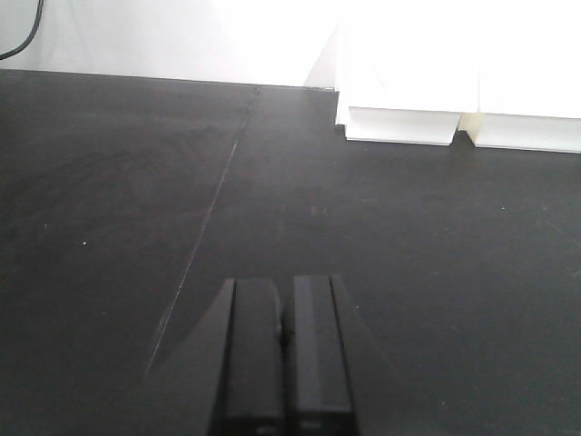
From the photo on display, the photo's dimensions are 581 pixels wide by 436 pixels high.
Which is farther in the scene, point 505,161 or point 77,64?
point 77,64

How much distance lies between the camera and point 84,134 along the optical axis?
22.30 inches

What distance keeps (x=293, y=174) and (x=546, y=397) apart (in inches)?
11.94

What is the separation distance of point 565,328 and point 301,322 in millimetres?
303

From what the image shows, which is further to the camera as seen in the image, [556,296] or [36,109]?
[36,109]

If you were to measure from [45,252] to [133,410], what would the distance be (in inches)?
13.80

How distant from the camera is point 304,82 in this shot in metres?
0.75

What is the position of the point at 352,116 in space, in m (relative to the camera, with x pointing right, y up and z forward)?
(0.086, 0.100, 0.546)

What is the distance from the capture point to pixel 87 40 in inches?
29.21

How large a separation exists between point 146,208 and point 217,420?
1.255ft

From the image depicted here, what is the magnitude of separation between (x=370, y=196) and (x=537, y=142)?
24.7 centimetres

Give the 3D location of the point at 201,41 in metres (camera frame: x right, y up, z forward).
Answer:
(-0.131, 0.256, 0.727)

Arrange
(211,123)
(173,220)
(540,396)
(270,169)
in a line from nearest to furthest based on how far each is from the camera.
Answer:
(540,396) → (173,220) → (270,169) → (211,123)

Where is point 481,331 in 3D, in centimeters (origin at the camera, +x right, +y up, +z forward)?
(13.8, -9.2, 31.1)

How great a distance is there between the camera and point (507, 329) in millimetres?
314

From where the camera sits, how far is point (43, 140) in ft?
1.81

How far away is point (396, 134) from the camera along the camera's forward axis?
21.93 inches

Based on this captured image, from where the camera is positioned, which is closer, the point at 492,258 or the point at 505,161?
the point at 492,258

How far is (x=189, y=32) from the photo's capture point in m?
0.72

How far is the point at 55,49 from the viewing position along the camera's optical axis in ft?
2.47

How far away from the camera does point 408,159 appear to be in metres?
0.53

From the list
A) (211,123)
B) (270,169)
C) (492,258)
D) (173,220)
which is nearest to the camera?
(492,258)

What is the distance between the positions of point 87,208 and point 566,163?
0.53m
